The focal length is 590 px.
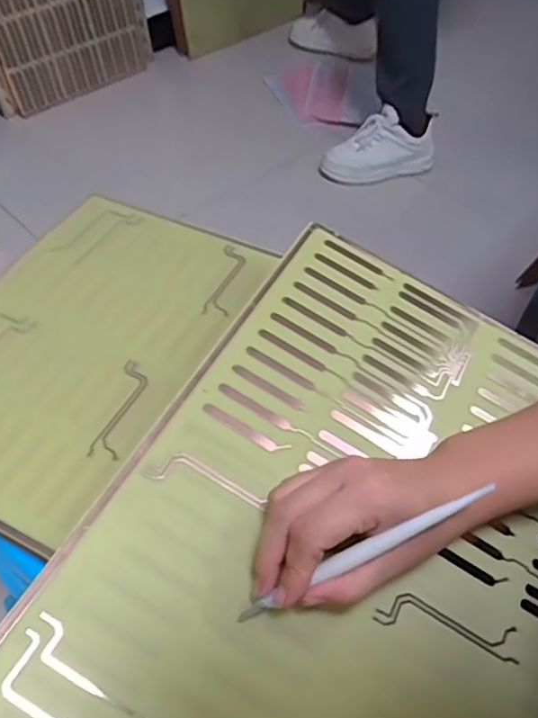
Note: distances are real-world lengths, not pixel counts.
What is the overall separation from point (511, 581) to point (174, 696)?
0.22 meters

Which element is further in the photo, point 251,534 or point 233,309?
point 233,309

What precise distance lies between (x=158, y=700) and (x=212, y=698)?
1.10 inches

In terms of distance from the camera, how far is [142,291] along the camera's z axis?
19.86 inches

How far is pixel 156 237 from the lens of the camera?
1.805 ft

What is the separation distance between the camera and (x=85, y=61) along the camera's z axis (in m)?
1.62

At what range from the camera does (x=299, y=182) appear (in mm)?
1685

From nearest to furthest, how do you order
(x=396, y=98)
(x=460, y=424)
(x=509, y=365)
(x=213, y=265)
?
(x=213, y=265) < (x=460, y=424) < (x=509, y=365) < (x=396, y=98)

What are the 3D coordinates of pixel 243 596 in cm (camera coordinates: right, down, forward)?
(-1.4, 13.4, 31.7)

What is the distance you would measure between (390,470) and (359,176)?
1.24 meters

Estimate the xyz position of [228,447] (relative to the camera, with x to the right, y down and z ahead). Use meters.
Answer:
(-0.026, 0.056, 0.366)

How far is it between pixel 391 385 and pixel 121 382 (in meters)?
0.20

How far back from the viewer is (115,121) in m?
1.62

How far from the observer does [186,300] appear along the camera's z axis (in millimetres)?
505

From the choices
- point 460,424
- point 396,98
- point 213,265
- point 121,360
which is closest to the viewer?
point 121,360

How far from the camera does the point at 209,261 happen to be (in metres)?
0.54

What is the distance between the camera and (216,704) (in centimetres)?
28.6

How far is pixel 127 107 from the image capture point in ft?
5.33

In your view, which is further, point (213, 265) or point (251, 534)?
point (213, 265)

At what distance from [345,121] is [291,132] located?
0.14 m

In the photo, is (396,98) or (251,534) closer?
(251,534)

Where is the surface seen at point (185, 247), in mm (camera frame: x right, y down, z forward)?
(-77, -100, 546)

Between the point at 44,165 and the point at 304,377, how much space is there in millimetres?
1365
